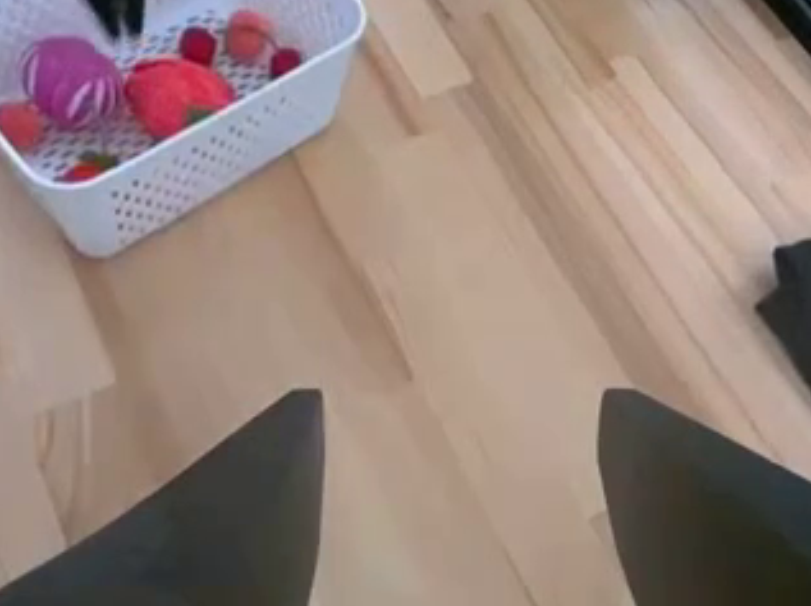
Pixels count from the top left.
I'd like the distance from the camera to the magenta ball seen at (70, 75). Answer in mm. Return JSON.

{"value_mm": 436}

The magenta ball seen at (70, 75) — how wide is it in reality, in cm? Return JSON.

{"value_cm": 5.1}

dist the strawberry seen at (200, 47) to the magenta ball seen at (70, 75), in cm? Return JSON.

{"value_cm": 8.7}

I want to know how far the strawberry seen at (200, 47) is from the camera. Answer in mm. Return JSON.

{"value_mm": 496}

